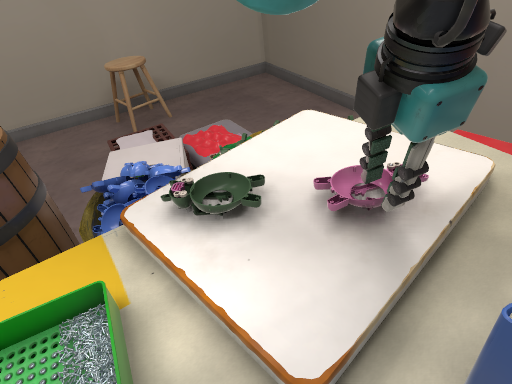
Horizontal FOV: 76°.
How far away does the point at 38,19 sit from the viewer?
223.8cm

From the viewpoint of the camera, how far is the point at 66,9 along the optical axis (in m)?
2.28

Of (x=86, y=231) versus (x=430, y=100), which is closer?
(x=430, y=100)

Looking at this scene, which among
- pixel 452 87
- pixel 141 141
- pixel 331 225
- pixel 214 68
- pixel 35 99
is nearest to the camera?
pixel 452 87

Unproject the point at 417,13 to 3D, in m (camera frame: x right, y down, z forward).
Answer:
(0.097, -0.108, 0.197)

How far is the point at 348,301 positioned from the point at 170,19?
2.85 m

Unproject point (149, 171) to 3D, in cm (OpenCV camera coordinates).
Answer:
(-26.0, -5.0, 79.9)

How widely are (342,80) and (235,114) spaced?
81.4 cm

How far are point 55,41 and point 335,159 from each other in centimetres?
260.6

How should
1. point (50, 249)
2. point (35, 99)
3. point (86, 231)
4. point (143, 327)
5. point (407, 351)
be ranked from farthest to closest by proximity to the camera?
point (35, 99), point (50, 249), point (86, 231), point (143, 327), point (407, 351)

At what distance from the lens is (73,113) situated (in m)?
2.61

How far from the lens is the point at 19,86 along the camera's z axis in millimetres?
2369

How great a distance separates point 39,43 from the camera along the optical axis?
7.558ft

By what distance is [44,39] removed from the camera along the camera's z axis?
2.31 metres

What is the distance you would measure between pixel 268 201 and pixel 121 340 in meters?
0.24

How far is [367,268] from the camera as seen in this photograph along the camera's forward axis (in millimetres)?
349

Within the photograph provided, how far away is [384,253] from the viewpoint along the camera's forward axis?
1.191 ft

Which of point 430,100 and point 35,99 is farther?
point 35,99

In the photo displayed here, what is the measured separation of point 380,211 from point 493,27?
8.77 inches

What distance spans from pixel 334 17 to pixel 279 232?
7.175 ft

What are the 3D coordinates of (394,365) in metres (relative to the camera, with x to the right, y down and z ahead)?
(0.126, 0.158, 0.297)

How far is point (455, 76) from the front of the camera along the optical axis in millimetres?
227

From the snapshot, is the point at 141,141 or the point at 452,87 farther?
the point at 141,141
